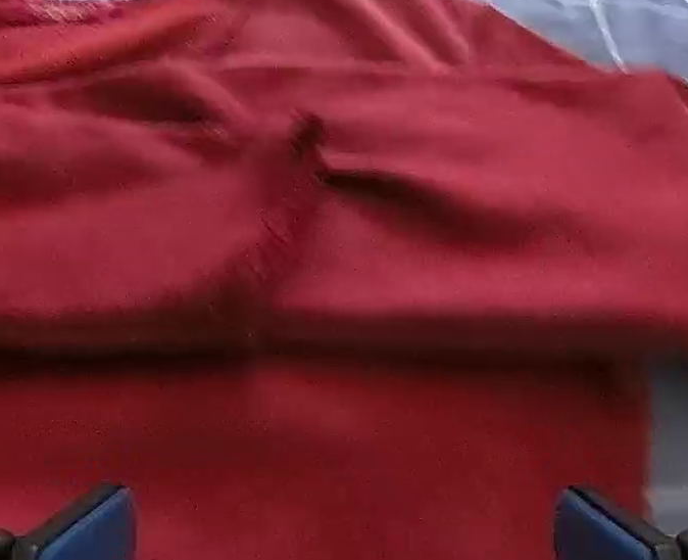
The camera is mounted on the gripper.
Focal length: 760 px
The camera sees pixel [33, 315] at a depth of 194 mm.
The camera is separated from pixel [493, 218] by 218 mm.
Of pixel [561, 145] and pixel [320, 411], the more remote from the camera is pixel [561, 145].
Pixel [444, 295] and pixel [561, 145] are 87 mm apart.
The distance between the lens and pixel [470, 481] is 176 mm.
